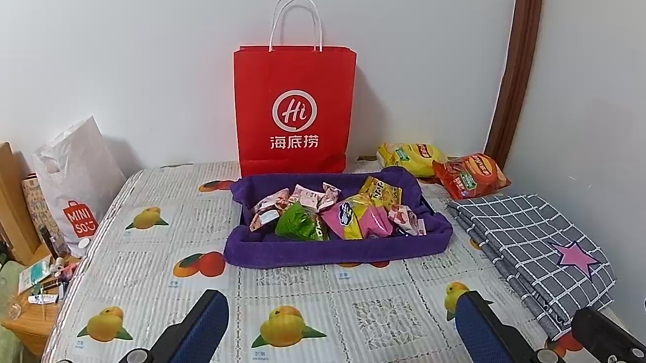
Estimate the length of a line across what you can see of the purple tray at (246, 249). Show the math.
True size ≈ 33.0 cm
Opposite edges: (241, 222), (433, 211)
Size in the image = √((433 − 241)² + (222 − 211)²) = 192 px
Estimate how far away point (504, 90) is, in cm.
72.7
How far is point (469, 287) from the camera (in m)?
0.42
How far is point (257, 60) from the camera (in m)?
0.48
